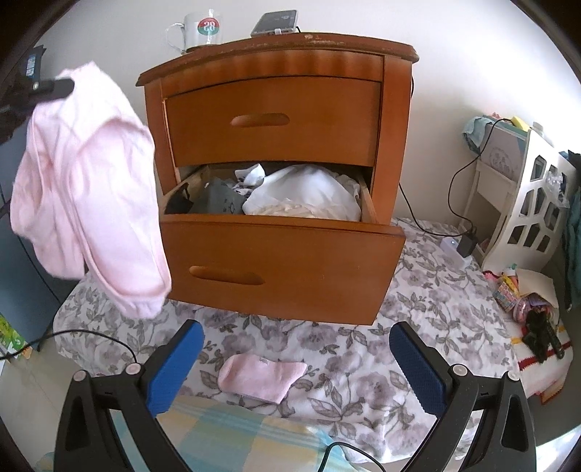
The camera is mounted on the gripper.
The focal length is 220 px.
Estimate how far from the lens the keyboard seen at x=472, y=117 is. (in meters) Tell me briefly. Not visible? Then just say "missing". missing
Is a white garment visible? yes
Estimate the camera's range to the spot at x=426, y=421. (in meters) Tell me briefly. The spot at x=426, y=421 sits 0.243 m from the camera.
